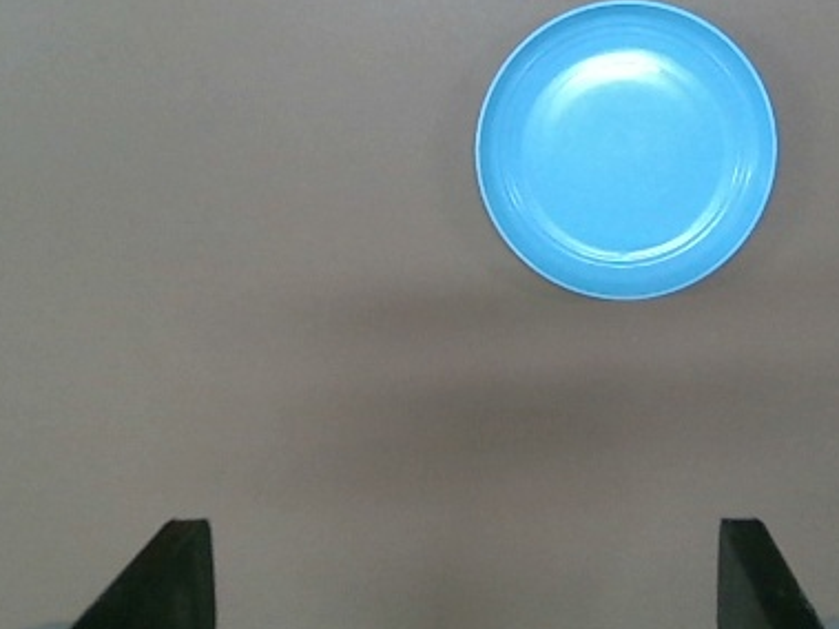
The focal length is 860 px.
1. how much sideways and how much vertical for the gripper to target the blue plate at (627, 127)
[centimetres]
8.0 to the right / 8.3 up
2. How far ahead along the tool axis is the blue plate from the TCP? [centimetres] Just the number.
42.2
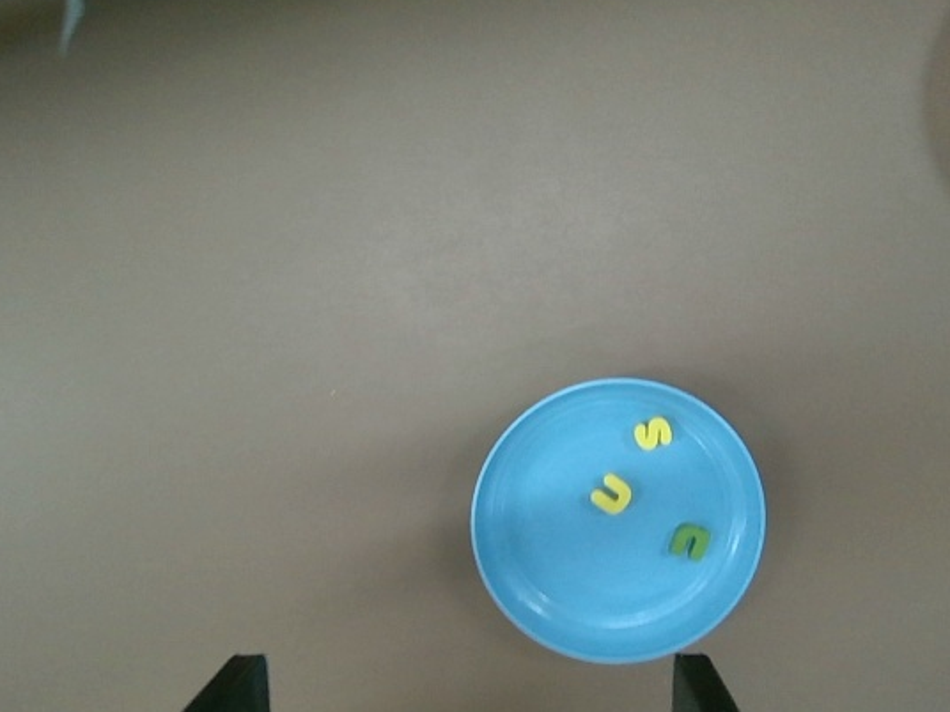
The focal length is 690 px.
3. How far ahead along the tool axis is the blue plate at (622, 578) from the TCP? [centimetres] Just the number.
31.1
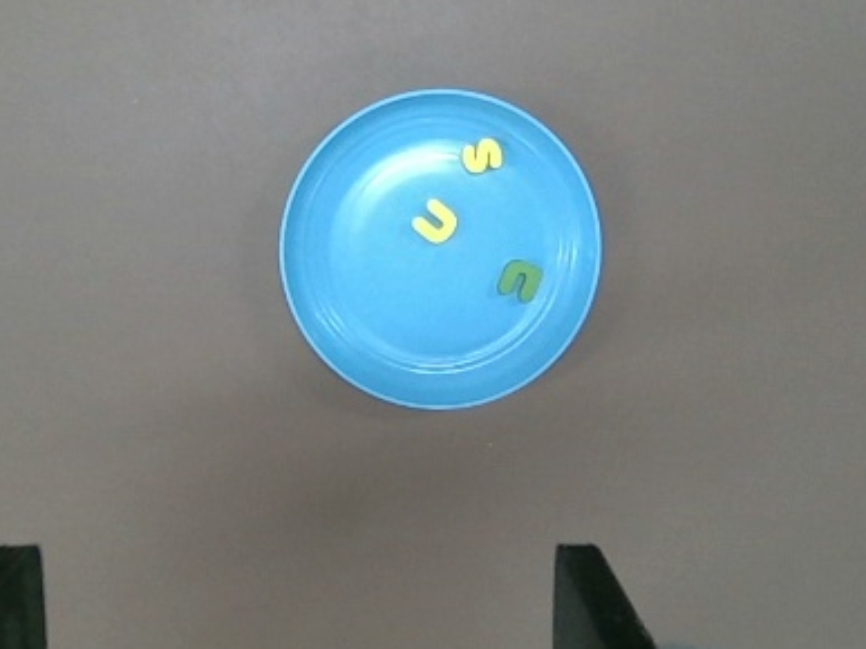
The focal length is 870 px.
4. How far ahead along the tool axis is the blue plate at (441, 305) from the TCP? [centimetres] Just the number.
38.6
